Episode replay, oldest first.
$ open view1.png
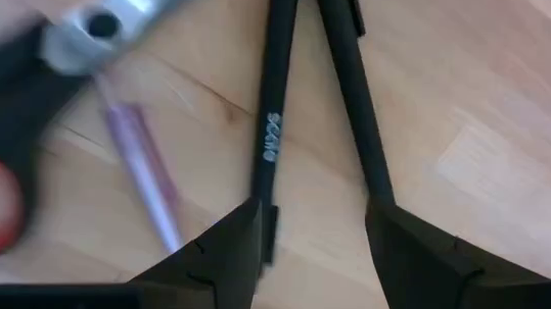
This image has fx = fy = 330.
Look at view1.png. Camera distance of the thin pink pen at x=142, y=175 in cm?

approximately 14 centimeters

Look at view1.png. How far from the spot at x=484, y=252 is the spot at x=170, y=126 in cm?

approximately 11 centimeters

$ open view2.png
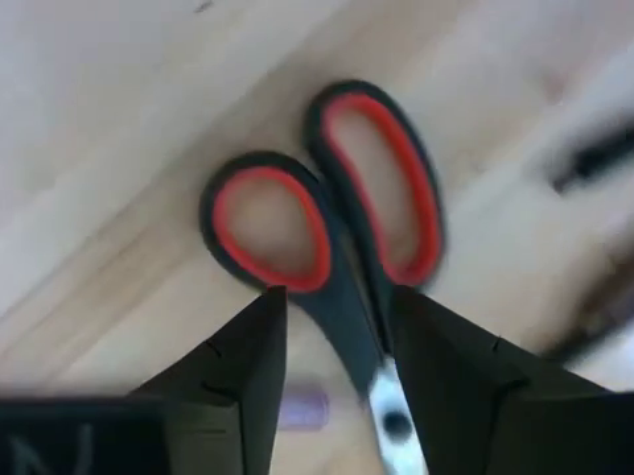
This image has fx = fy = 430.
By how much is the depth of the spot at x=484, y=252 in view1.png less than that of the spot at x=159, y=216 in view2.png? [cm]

7 centimeters

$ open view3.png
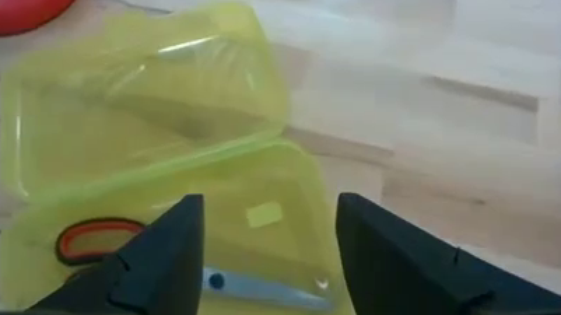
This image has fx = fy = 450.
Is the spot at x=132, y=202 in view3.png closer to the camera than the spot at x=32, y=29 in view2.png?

nope

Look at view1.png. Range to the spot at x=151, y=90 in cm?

approximately 13 centimeters

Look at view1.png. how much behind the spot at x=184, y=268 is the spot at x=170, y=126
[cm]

approximately 7 centimeters

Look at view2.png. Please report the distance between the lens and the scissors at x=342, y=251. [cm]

approximately 14 centimeters

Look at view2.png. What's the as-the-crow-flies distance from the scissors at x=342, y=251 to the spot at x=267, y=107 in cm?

approximately 5 centimeters

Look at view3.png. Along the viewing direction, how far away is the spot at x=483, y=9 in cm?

approximately 41 centimeters

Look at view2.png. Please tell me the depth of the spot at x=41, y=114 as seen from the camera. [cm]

approximately 12 centimeters

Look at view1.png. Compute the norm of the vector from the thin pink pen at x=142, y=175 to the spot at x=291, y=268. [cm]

approximately 8 centimeters

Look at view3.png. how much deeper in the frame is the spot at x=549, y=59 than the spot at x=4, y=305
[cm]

approximately 8 centimeters

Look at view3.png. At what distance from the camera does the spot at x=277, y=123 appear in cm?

approximately 37 centimeters

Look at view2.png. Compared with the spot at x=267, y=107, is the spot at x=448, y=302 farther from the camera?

yep

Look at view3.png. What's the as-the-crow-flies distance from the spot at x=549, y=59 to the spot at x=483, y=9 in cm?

approximately 7 centimeters

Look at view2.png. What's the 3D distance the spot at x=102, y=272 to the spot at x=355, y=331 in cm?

approximately 8 centimeters

